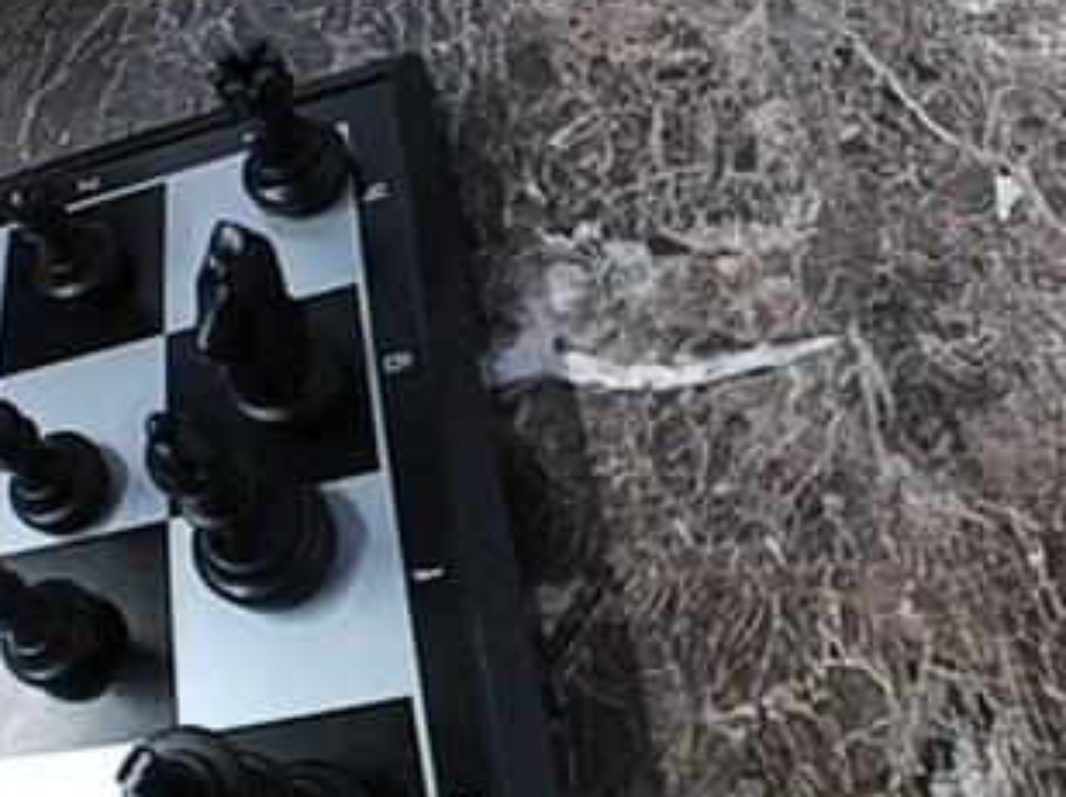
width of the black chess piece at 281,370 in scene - 0.014 meters
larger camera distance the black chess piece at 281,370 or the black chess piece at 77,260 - the black chess piece at 77,260
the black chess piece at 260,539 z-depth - 0.144 meters
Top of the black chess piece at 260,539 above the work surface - 0.044 meters
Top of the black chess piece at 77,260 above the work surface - 0.038 meters
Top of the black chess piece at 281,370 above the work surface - 0.045 meters
